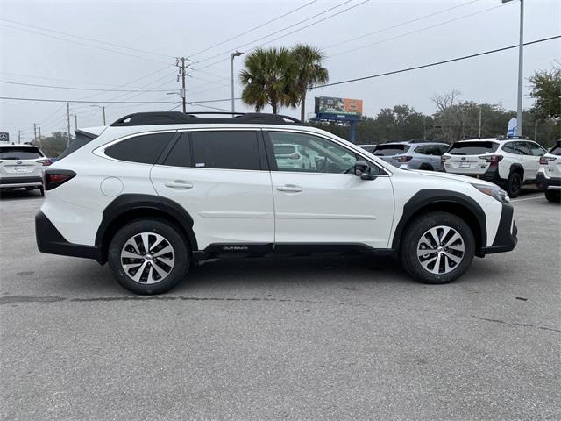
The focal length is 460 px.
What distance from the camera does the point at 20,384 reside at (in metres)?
2.96

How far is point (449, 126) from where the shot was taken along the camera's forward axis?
56438 millimetres

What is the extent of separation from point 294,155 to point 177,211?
1.32m

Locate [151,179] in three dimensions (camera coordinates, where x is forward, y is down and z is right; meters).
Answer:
(4.56, -0.31, -1.27)

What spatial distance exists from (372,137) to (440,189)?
211 feet

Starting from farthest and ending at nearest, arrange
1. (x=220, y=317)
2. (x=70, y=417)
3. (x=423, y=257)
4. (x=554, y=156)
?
1. (x=554, y=156)
2. (x=423, y=257)
3. (x=220, y=317)
4. (x=70, y=417)

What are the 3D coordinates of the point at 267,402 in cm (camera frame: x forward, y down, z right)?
(275, 113, -8)

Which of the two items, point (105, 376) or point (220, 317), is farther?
point (220, 317)

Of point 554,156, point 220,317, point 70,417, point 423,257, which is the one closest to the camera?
point 70,417

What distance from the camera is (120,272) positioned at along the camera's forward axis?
4547mm

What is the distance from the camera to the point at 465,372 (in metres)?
3.09

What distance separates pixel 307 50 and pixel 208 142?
21.7 metres

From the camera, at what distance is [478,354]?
131 inches

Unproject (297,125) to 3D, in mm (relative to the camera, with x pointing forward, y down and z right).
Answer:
(4941, -900, 182)

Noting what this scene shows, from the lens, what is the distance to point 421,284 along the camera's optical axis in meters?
4.95

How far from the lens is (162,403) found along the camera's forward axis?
9.00ft

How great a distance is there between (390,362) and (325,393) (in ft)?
2.04

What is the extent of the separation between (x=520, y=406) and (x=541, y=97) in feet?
82.6

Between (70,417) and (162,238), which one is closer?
(70,417)

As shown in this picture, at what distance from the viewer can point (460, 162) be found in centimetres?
1261

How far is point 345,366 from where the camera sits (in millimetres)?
3172

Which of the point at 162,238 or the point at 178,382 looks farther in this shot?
the point at 162,238

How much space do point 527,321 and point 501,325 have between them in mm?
272
